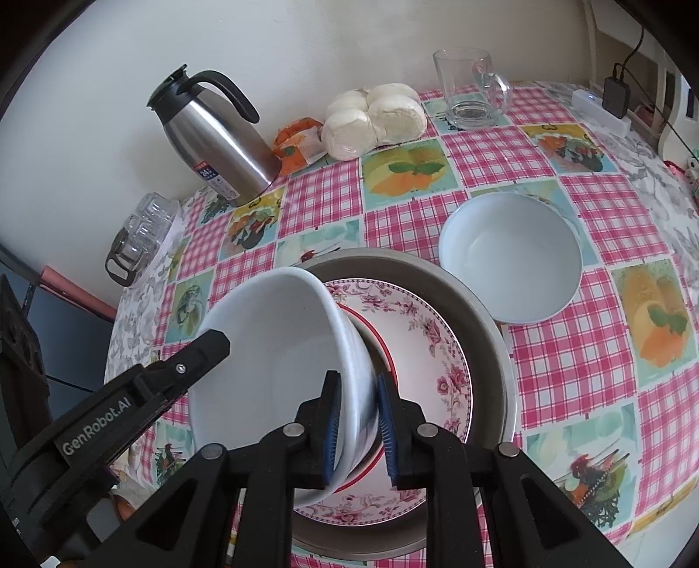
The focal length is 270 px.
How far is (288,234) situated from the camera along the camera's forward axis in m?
0.340

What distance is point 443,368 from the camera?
6.72 inches

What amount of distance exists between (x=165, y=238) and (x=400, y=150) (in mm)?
553

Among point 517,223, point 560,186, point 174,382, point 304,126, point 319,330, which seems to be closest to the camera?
point 174,382

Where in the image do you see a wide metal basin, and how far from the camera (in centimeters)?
(486,349), 14.9 centimeters

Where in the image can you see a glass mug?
(470,88)

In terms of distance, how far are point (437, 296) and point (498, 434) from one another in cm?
9.8

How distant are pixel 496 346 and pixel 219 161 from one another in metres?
0.440

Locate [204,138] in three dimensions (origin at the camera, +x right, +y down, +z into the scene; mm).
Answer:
(-228, -259, 302)

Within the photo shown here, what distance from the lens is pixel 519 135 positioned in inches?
10.28

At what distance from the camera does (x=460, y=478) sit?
0.055 metres

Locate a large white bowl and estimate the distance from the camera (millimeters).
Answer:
(271,362), 159 millimeters

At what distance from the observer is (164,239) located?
51.1 centimetres

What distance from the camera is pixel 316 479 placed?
0.063 metres

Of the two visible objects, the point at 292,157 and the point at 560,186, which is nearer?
the point at 560,186

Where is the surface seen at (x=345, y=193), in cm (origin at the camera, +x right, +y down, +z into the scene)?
(-1.2, -15.0, 32.9)

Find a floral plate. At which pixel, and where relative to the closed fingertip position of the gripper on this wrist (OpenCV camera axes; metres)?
(432, 344), offset (0.053, -0.011, 0.050)

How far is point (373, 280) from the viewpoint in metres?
0.195

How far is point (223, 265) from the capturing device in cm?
38.0

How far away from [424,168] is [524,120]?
0.201 metres
